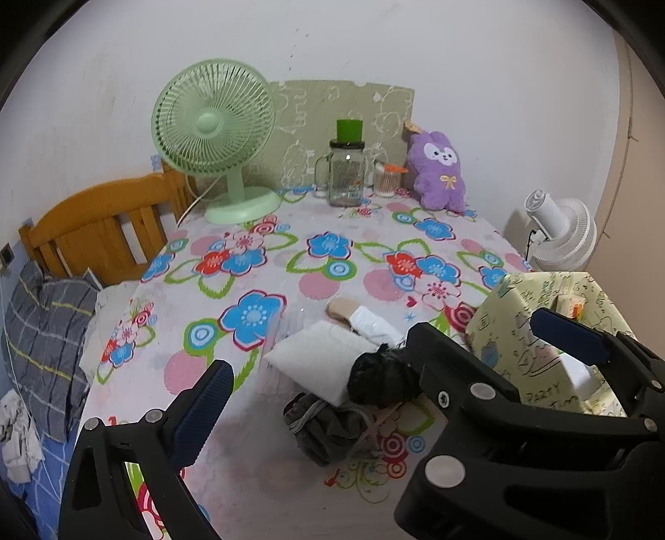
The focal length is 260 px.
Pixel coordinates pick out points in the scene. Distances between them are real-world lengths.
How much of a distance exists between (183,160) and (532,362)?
0.525m

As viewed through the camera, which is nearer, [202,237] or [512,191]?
[202,237]

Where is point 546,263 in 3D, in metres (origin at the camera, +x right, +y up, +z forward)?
(0.667, 0.083, 0.602)

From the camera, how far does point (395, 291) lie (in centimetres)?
32.6

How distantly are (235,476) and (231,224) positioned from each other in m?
0.433

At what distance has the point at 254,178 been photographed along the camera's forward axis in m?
0.582

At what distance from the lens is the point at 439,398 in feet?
0.210

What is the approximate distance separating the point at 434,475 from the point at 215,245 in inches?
17.61

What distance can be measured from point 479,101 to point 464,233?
424 millimetres

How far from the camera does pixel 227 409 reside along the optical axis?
0.664ft

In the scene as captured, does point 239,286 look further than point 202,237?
No

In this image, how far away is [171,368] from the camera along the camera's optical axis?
8.91 inches

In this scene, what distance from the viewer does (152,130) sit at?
28.2 cm

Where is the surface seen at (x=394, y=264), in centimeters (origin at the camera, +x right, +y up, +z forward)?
(8.6, 3.7, 36.9)

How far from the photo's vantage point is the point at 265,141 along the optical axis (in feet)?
1.215

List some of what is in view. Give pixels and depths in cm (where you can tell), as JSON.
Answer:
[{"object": "grey checked cloth", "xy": [45, 336]}, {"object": "flowered tablecloth", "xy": [323, 249], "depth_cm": 39.6}, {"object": "green fan", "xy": [215, 124], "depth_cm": 29.7}]

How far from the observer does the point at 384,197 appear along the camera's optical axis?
0.571 meters

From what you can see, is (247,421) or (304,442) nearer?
(304,442)
